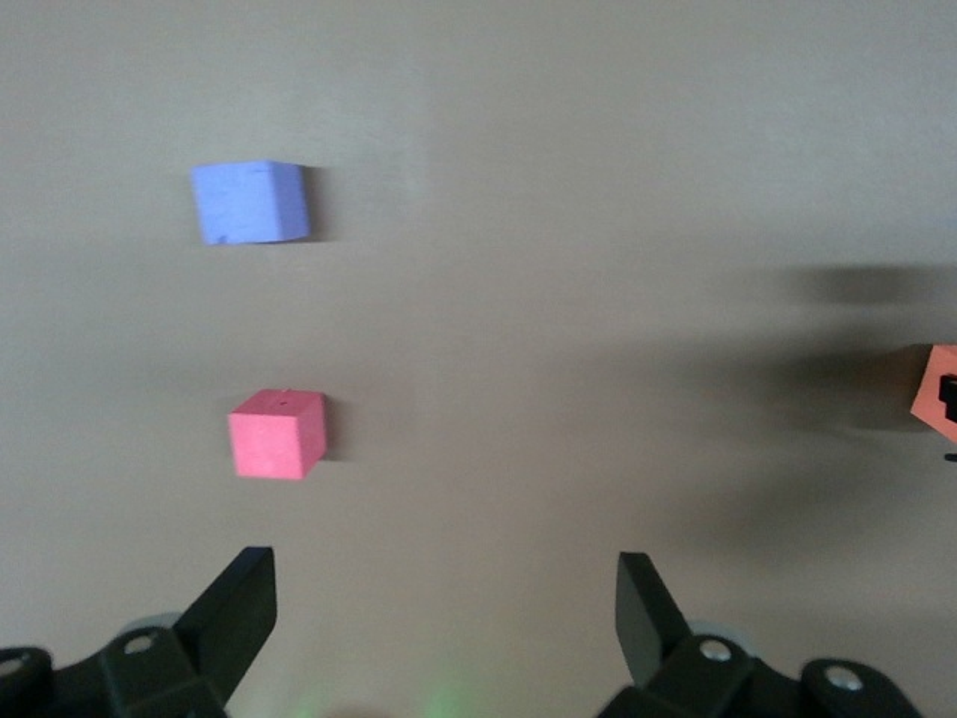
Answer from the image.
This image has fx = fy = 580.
> If I rotate the picture 270 degrees clockwise, is the gripper above or below the red-pink cube located at (x=277, y=427)?
above
> From which side should air be blown at the purple-blue cube located at (x=250, y=202) to move it away from the photo's middle, left or right?
right
